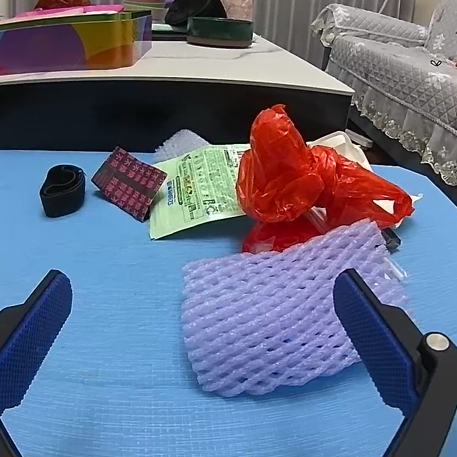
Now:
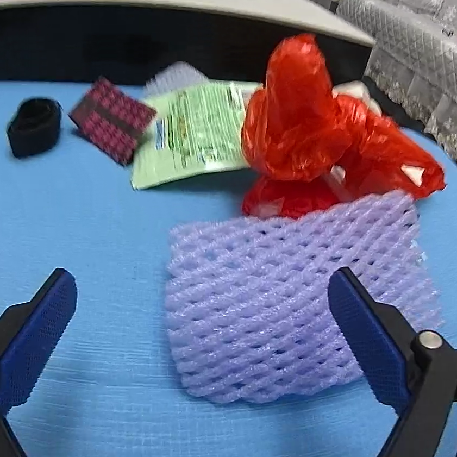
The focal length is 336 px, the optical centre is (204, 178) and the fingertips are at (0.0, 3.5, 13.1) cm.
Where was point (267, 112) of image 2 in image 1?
[253, 169]
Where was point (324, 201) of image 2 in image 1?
[308, 235]
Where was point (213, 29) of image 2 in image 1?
[210, 97]
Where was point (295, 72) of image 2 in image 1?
[271, 136]
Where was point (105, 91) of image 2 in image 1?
[121, 158]
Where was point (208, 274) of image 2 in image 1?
[213, 295]
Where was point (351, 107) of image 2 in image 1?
[323, 156]
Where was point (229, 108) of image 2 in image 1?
[227, 167]
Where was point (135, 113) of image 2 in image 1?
[148, 176]
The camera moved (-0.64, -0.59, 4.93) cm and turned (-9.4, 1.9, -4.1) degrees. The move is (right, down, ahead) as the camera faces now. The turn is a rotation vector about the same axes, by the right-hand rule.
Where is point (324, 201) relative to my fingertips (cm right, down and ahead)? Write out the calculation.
In image 1: (308, 235)
Lens distortion: small
Without the rotation = (308, 235) rotated by (9.4, -1.9, 4.1) degrees = (292, 186)
Shift in x = 292 - 324 = -32 px
Pixels from centre = 292 - 204 = 88 px
Depth = (focal length · move right - pixels from centre · move ahead) / shift = (336 · (-0.64) - 88 · 4.93) / (-32) = (-215.04 - 433.84) / (-32) = -648.88 / (-32) = 20.3 cm
Right of the camera ≈ 7.6 cm
Down from the camera ≈ 1.5 cm
From the fingertips = (right, down, depth) - fingertips = (7.6, 1.5, 20.3) - (0.0, 3.5, 13.1) = (7.6, -2.0, 7.2) cm
Between the fingers? no
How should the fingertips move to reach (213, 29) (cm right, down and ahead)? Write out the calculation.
In image 1: (210, 97)
Lens distortion: too large to triangulate
Estimated depth ≈ 31.6 cm
Right of the camera ≈ 1.0 cm
Down from the camera ≈ -15.1 cm
From the fingertips = (right, down, depth) - fingertips = (1.0, -15.1, 31.6) - (0.0, 3.5, 13.1) = (1.0, -18.6, 18.5) cm
Between the fingers? no
